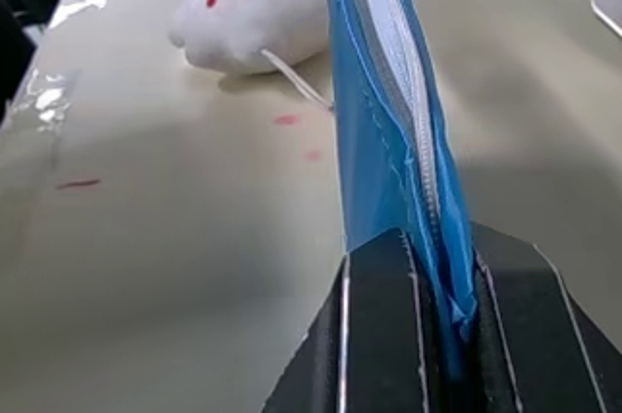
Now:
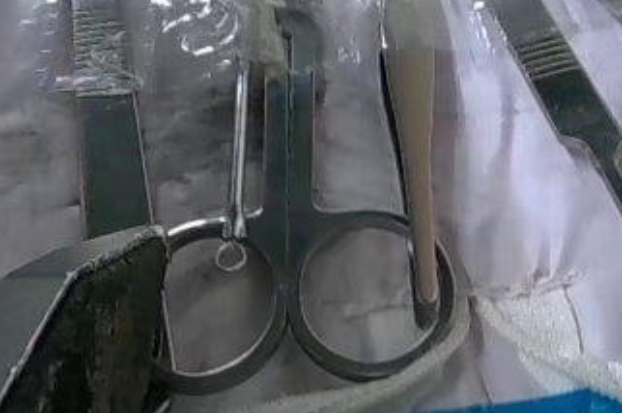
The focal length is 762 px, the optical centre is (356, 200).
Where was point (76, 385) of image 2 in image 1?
on the gripper
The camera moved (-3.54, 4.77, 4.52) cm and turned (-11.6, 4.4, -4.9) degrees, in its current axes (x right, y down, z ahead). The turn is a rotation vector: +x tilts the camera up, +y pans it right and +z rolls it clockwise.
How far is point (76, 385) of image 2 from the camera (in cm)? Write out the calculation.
Match in image 1: it moves with the camera, so can't triangulate
Depth ≈ 6.9 cm
